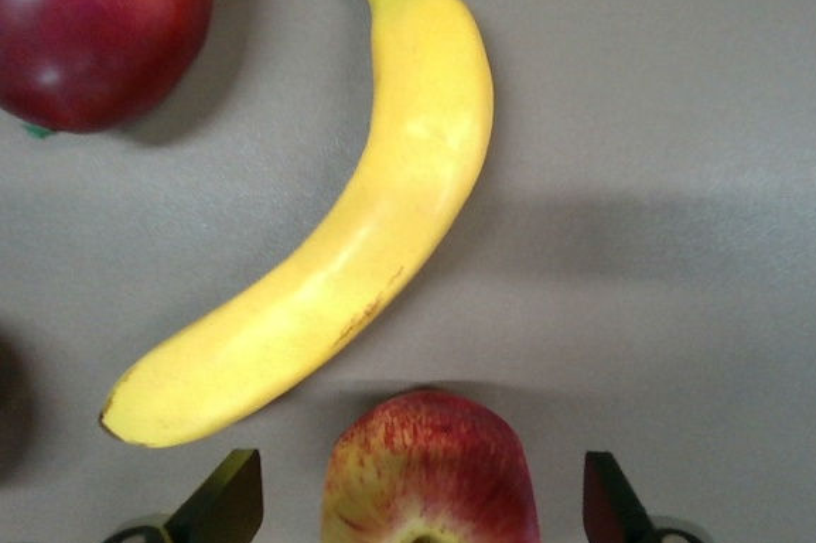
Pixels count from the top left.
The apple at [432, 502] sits 0.018 m from the gripper's fingertips.
